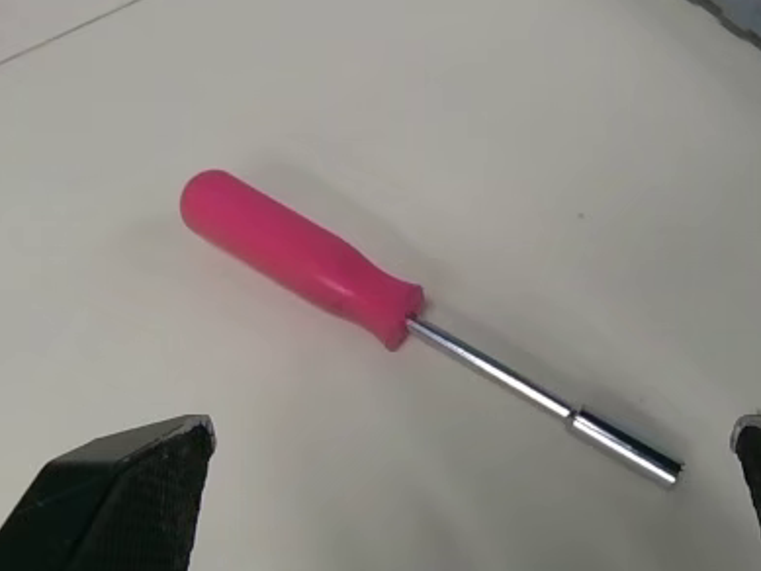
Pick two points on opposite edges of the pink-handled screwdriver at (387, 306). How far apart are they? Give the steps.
True span ≈ 16.9 cm
Edges: (185, 187), (677, 477)
Span in the image = √((677 − 185)² + (477 − 187)²) = 571 px
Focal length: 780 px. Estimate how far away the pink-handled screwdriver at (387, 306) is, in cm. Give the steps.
Depth = focal length × true span ÷ span in the image = 780 × 16.9 ÷ 571 = 23.1 cm
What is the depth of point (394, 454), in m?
0.21
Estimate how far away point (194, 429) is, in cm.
9.4
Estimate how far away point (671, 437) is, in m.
0.21
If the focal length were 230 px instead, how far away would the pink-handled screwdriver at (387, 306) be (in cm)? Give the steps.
Depth = focal length × true span ÷ span in the image = 230 × 16.9 ÷ 571 = 6.8 cm
